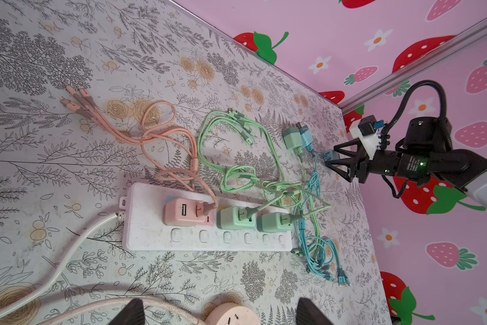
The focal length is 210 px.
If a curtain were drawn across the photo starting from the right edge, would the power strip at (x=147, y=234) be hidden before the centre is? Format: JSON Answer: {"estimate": "no"}
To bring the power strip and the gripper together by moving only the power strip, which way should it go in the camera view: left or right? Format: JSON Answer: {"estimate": "right"}
